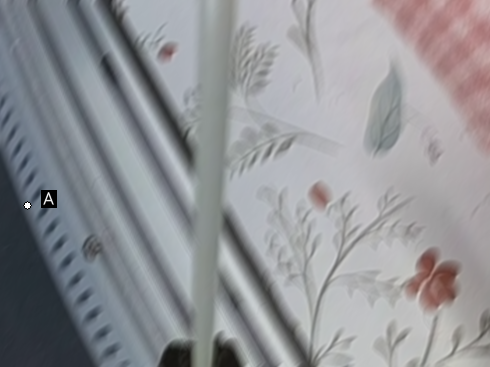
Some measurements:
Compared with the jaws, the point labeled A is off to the left.
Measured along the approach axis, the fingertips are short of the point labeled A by 167 millimeters.
